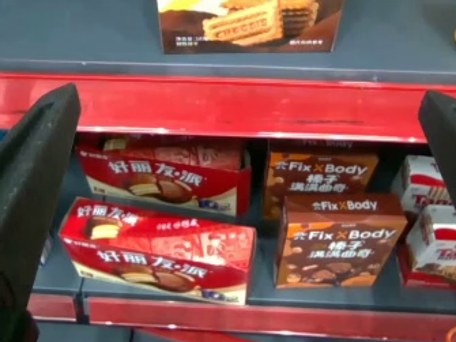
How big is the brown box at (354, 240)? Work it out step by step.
Physical span ≈ 13.9 cm
Edge pixels: (279, 240), (396, 240)
Apparent span = 396 - 279 = 117 px
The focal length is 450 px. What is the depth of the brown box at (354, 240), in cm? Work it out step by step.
Depth = focal length × physical span / apparent span = 450 × 13.9 / 117 = 53.5 cm
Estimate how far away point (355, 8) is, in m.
0.347
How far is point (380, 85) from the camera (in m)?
0.294
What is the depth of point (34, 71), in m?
0.310
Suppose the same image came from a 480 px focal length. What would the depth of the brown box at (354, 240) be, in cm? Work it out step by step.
Depth = focal length × physical span / apparent span = 480 × 13.9 / 117 = 57.0 cm
